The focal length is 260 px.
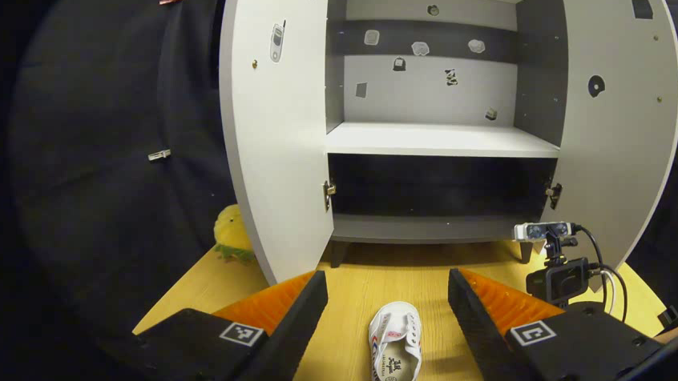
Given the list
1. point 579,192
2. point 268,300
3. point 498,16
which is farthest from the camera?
point 498,16

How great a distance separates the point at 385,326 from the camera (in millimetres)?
360

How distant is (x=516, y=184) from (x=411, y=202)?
0.902ft

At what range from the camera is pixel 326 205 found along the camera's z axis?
48.0 centimetres

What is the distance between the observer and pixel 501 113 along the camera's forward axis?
573mm

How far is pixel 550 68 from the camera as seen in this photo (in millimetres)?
328

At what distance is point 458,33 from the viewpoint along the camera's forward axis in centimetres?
48.9

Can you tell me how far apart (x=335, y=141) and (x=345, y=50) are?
0.33m

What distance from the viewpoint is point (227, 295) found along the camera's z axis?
1.619ft

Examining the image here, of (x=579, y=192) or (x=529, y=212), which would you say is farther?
(x=529, y=212)

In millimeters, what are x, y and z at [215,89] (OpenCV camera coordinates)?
(-458, -378, 773)

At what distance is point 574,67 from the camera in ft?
0.81

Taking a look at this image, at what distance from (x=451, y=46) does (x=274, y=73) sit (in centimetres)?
52.9

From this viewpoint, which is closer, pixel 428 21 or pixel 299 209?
pixel 299 209

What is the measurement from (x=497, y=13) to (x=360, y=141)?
0.57 meters

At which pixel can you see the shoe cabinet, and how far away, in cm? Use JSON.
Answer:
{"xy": [436, 139], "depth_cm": 44.9}

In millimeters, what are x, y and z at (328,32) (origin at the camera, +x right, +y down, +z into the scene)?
(-36, -340, 407)

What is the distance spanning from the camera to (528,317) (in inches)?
3.03
